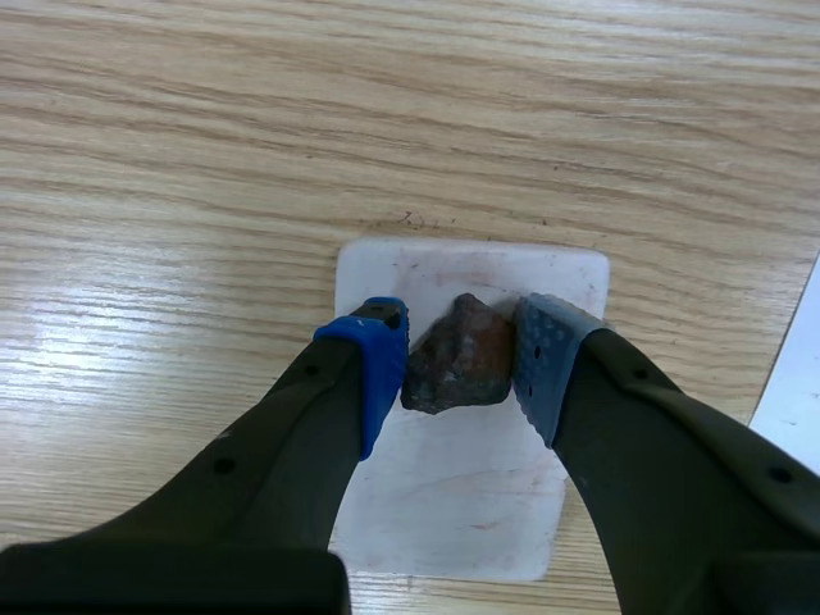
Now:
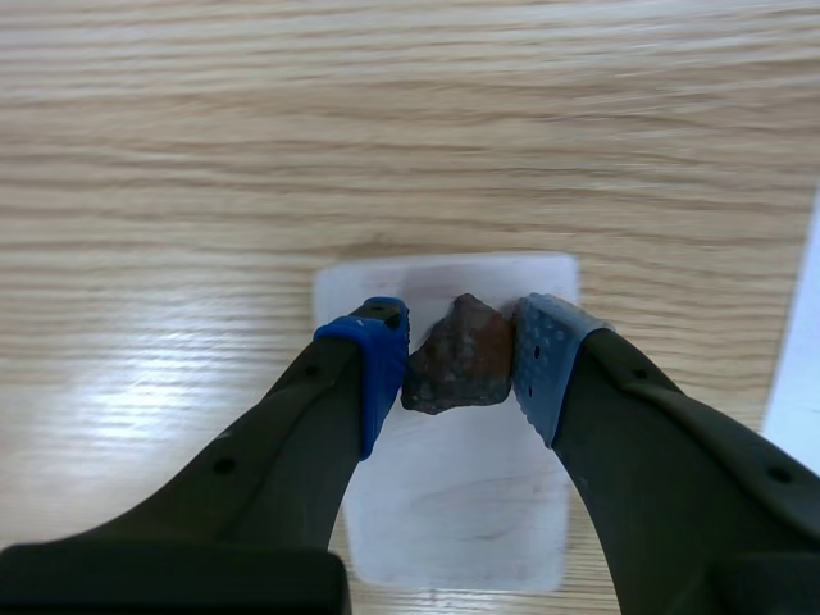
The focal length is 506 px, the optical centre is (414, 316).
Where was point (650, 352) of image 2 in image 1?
[652, 355]
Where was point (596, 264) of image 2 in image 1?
[620, 266]
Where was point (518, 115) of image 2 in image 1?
[567, 108]
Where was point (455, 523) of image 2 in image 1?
[450, 512]
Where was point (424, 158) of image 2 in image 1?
[466, 139]
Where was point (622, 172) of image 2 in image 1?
[658, 178]
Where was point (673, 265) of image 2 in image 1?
[690, 274]
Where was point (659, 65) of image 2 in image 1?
[710, 77]
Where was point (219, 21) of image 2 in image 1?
out of view
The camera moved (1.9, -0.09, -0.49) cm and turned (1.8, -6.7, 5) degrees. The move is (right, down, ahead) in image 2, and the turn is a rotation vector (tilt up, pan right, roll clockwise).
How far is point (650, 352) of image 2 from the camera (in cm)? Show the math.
Match in image 1: (652, 355)
Lens distortion: small
Without the rotation = (652, 355) rotated by (-1.8, 6.7, -5) degrees = (733, 349)
Parallax in x = 733 − 650 = 83 px
Pixels from centre = 733 − 414 = 319 px
Depth = (focal length × move right − pixels from centre × move ahead) ÷ parallax = (506 × 1.9 − 319 × (-0.49)) ÷ 83 = (961.4 − (-156.31)) ÷ 83 = 1117.71 ÷ 83 = 13.5 cm
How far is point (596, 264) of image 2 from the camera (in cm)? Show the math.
Match in image 1: (620, 266)
Lens distortion: small
Without the rotation = (620, 266) rotated by (-1.8, 6.7, -5) degrees = (687, 258)
Parallax in x = 687 − 596 = 91 px
Pixels from centre = 687 − 414 = 273 px
Depth = (focal length × move right − pixels from centre × move ahead) ÷ parallax = (506 × 1.9 − 273 × (-0.49)) ÷ 91 = (961.4 − (-133.77)) ÷ 91 = 1095.17 ÷ 91 = 12.0 cm
